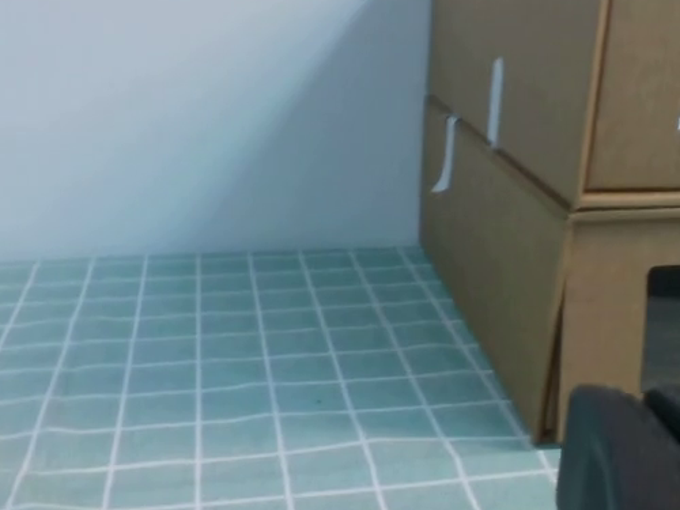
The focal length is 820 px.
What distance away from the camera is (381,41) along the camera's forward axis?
69.4 centimetres

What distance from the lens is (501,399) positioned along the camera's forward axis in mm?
509

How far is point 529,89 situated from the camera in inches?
18.51

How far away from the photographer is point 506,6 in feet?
1.66

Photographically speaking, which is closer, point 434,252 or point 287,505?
point 287,505

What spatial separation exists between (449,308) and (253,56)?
262mm

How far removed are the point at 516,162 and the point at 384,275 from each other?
0.709ft

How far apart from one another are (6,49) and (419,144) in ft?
1.15

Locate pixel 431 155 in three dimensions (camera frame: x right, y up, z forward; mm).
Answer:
(76, 83, 692)

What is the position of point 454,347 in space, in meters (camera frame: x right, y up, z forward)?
(0.079, -0.064, 0.572)

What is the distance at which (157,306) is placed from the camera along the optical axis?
629mm

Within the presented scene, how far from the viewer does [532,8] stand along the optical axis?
46.6 cm

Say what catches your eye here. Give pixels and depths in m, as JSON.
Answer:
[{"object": "pale wall", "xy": [158, 86], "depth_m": 0.680}]

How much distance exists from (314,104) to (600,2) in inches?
13.60

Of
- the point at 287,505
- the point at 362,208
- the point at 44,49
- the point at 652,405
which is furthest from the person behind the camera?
the point at 362,208

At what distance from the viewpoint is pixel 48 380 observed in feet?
1.73

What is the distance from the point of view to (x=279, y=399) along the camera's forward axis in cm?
50.7
